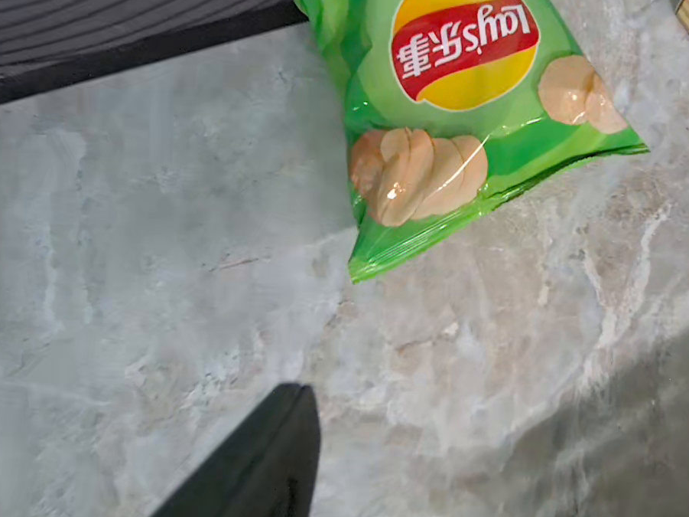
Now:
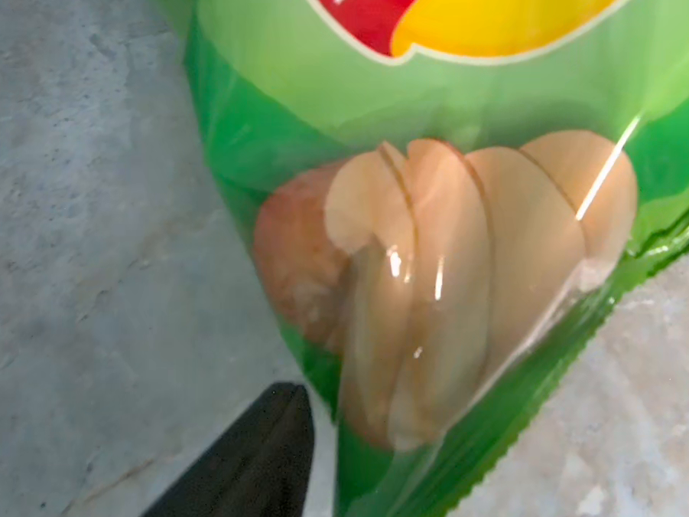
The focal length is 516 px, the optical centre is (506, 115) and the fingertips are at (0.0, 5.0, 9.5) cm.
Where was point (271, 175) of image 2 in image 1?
[365, 129]
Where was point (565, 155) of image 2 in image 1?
[464, 143]
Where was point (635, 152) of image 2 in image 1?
[487, 149]
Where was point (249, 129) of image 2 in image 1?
[363, 112]
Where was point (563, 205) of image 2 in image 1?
[460, 160]
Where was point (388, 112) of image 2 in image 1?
[410, 118]
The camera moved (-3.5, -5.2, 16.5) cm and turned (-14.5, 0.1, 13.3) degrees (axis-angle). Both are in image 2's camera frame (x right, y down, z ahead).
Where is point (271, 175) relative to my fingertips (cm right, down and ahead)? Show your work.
In image 1: (365, 129)
Lens distortion: small
Corrected for the turn = (365, 129) rotated by (14.5, -0.1, -13.3) degrees = (353, 31)
Disparity in y = 31 - 175 = -144 px
Pixels from centre = 31 - 115 = -84 px
Depth = (focal length * move down - pixels from centre * move ahead) / disparity = (516 * (-5.2) - (-84) * 16.5) / (-144) = (-2683.2 - (-1386)) / (-144) = -1297.2 / (-144) = 9.0 cm
Right of the camera = (x - centre x) * depth / focal length = (271 - 506) * 9.0 / 516 = -4.1 cm
Down from the camera = (y - centre y) * depth / focal length = (175 - 115) * 9.0 / 516 = 1.0 cm
From the fingertips = (right, down, depth) - fingertips = (-4.1, 1.0, 9.0) - (0.0, 5.0, 9.5) = (-4.1, -4.0, -0.5) cm
Between the fingers? no
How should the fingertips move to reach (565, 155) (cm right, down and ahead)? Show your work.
In image 1: (464, 143)
Lens distortion: small
Corrected for the turn = (464, 143) rotated by (14.5, -0.1, -13.3) degrees = (455, 22)
Disparity in y = 22 - 155 = -133 px
Pixels from centre = 22 - 115 = -93 px
Depth = (focal length * move down - pixels from centre * move ahead) / disparity = (516 * (-5.2) - (-93) * 16.5) / (-133) = (-2683.2 - (-1534.5)) / (-133) = -1148.7 / (-133) = 8.6 cm
Right of the camera = (x - centre x) * depth / focal length = (565 - 506) * 8.6 / 516 = 1.0 cm
Down from the camera = (y - centre y) * depth / focal length = (155 - 115) * 8.6 / 516 = 0.7 cm
From the fingertips = (right, down, depth) - fingertips = (1.0, 0.7, 8.6) - (0.0, 5.0, 9.5) = (1.0, -4.3, -0.9) cm
Between the fingers? no
